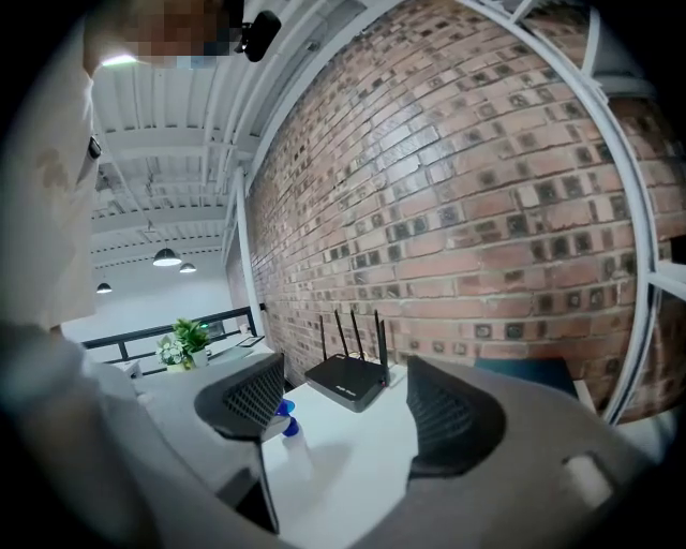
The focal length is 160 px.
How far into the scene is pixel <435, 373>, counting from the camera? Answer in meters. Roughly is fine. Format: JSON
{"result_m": 0.06}

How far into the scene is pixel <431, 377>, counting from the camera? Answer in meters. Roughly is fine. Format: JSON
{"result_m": 0.06}

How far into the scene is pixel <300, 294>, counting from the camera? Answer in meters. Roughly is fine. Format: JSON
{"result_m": 0.97}

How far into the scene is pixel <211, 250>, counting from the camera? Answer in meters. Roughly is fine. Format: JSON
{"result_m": 3.67}

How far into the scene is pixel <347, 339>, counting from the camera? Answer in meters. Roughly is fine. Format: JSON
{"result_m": 0.70}

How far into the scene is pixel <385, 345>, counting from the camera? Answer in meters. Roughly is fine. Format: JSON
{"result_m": 0.40}

